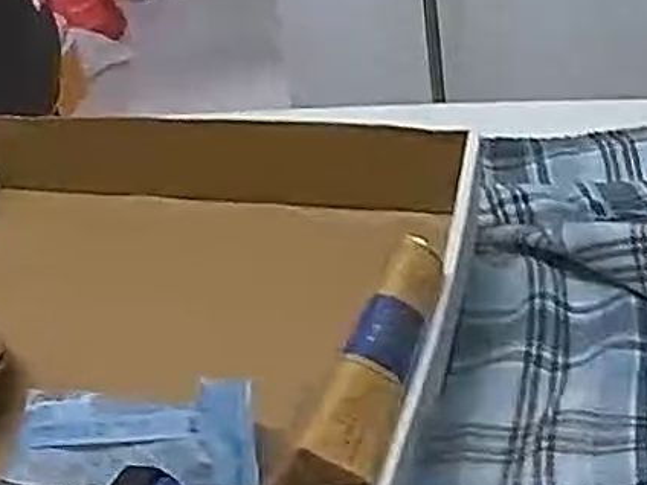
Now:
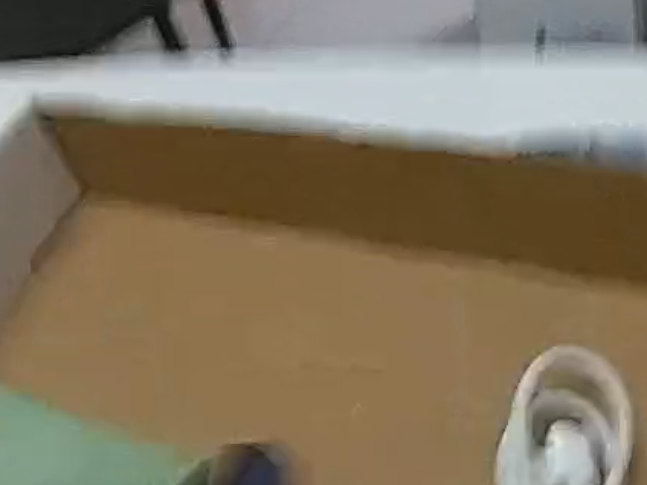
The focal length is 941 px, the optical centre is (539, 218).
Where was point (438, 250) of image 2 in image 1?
[225, 199]
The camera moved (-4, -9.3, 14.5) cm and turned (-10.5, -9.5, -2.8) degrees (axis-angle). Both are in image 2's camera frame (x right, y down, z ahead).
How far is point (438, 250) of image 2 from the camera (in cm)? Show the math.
In image 1: (225, 199)
Lens distortion: too large to triangulate
Estimated depth ≈ 24.6 cm
